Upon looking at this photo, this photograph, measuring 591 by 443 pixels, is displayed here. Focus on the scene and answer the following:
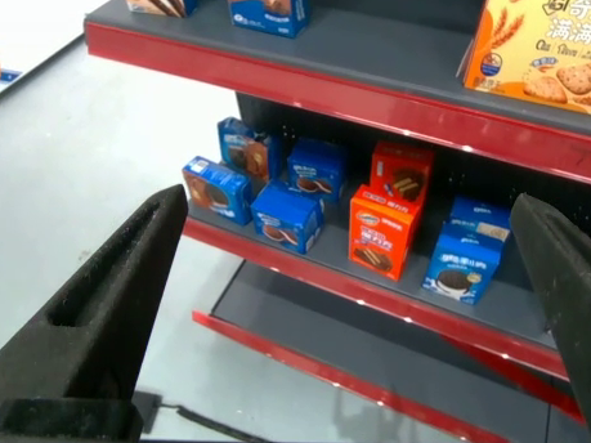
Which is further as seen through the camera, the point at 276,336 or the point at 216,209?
the point at 276,336

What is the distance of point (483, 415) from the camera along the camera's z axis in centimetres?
101.0

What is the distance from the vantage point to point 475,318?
0.728 meters

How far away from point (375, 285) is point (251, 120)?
1.608 ft

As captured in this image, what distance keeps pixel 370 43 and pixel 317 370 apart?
856 mm

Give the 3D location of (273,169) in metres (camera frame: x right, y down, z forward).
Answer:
(-0.048, -0.111, 0.937)

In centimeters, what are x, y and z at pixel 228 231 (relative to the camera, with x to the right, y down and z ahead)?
(-13.5, 2.1, 88.0)

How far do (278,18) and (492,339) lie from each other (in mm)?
604

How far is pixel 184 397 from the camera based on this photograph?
113.8cm

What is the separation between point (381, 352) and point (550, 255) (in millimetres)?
1083

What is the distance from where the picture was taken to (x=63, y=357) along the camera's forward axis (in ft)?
0.253

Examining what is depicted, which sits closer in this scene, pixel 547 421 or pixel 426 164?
pixel 426 164

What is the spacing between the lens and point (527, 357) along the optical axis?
0.711 metres

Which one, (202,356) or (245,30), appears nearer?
(245,30)

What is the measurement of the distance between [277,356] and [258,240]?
18.19 inches

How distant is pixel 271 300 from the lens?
4.040ft

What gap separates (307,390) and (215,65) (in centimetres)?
87.2

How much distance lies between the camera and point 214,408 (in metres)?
1.114

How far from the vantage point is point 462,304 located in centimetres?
74.5

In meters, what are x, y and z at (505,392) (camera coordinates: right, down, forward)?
(0.514, 0.420, 1.036)

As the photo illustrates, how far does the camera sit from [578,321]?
92mm

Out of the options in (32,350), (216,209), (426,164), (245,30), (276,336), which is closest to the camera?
(32,350)

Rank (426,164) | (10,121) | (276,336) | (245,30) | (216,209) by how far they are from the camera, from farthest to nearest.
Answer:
(10,121) > (276,336) > (216,209) > (426,164) > (245,30)
